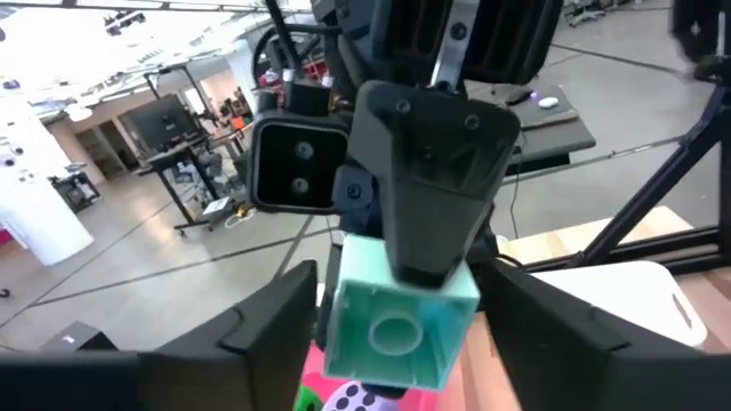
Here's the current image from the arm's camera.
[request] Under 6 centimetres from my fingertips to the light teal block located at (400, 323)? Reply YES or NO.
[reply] YES
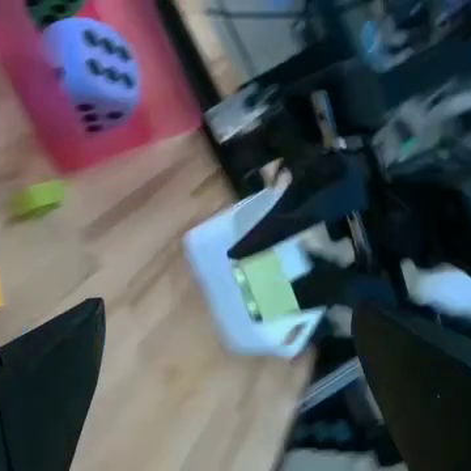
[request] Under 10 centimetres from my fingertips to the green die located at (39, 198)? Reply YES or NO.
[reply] NO
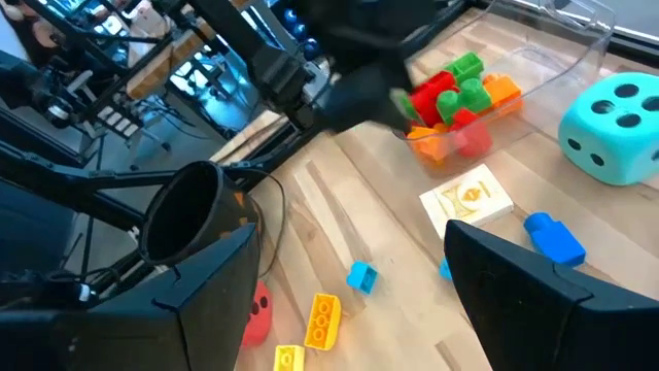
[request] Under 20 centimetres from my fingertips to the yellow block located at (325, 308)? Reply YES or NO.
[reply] NO
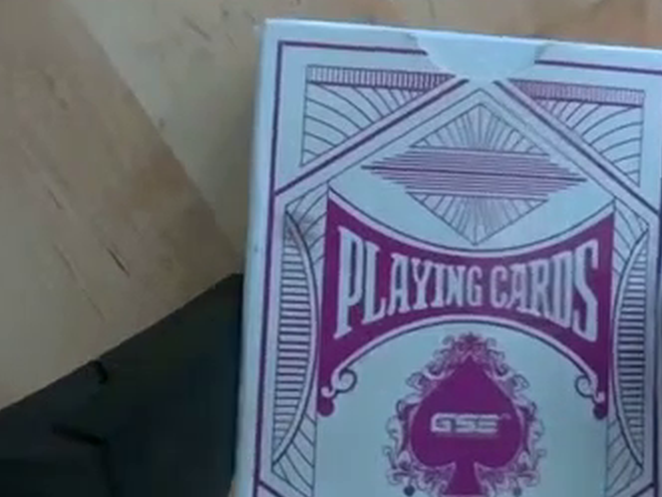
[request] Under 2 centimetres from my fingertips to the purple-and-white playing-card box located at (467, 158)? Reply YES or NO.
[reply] NO
